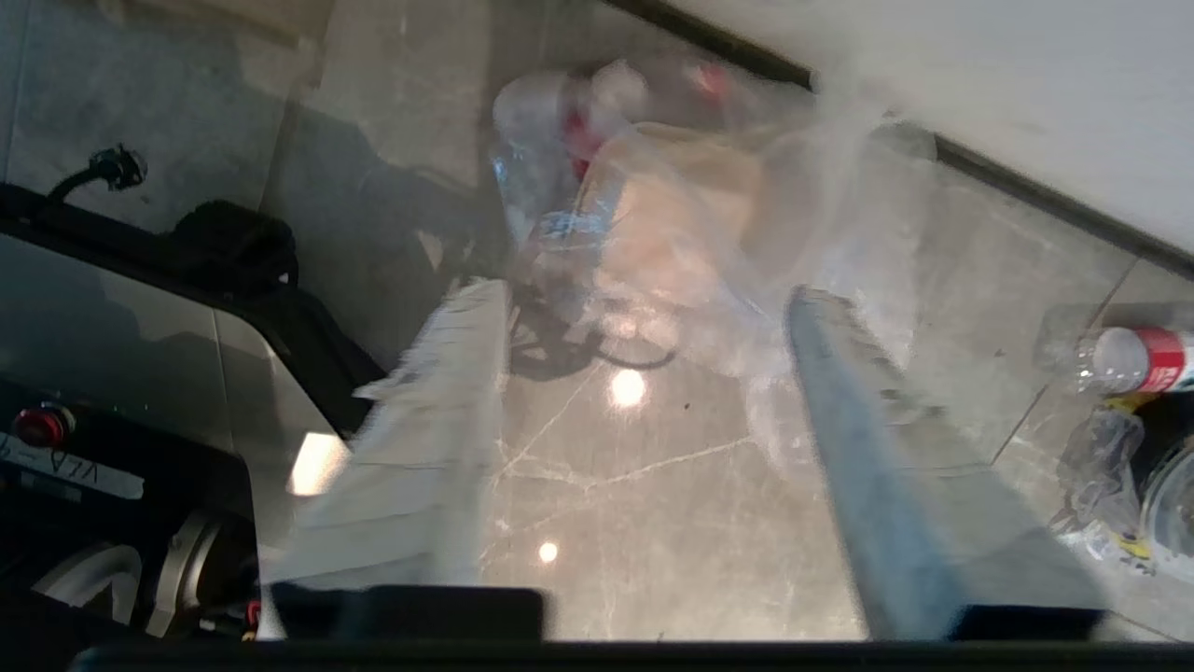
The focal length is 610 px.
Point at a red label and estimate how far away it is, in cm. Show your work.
Position in the image: (1162, 360)
Endpoints: (1158, 329), (1163, 391)
Size in the image = √((1163 - 1158)² + (391 - 329)²) = 62 px
Physical size ≈ 6.1 cm
Depth = focal length · physical size / size in the image = 610 · 6.1 / 62 = 60.0 cm
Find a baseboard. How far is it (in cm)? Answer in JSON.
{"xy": [1026, 192], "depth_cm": 58.5}
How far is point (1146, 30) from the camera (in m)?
0.253
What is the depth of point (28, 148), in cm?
59.2
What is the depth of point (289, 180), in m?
0.597
